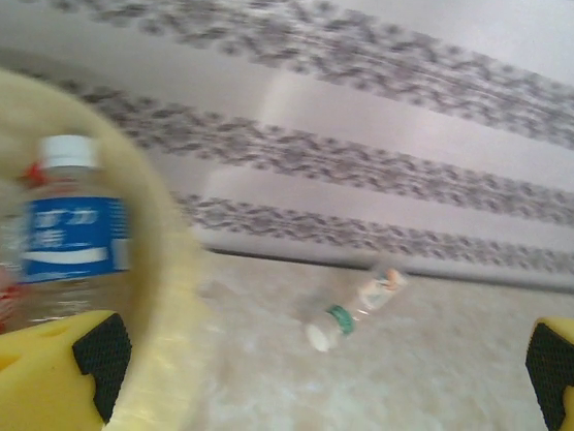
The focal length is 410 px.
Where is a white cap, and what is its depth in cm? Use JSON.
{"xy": [63, 151], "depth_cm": 25.0}
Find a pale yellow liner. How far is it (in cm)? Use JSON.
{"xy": [168, 319], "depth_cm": 19.7}
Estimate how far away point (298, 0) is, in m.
0.302
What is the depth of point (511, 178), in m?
0.500
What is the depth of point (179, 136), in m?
0.402
